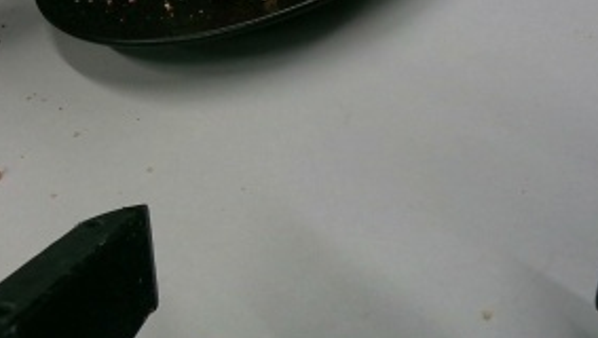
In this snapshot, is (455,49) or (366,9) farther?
(366,9)

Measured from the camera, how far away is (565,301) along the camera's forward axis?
0.104 meters

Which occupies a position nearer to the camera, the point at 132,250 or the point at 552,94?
the point at 132,250

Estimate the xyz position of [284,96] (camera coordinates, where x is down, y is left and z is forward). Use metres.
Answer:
(-0.027, 0.005, 0.171)

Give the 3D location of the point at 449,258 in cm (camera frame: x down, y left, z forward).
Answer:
(2.4, -4.0, 11.8)

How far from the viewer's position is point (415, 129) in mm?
146

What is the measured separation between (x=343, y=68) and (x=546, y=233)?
3.64 inches

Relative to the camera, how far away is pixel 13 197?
0.570 ft

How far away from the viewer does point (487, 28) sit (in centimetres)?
16.6

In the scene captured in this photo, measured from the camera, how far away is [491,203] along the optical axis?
12.4cm

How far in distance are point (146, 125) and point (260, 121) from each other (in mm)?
46

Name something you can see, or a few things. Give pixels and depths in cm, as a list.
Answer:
- plate (203, 13): 18.8 cm

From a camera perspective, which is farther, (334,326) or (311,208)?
(311,208)

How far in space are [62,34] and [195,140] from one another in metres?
0.120

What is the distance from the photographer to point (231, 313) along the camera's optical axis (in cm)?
12.5

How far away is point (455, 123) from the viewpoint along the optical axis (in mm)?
144

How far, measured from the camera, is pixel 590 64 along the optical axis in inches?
5.68

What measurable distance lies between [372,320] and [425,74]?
0.292ft
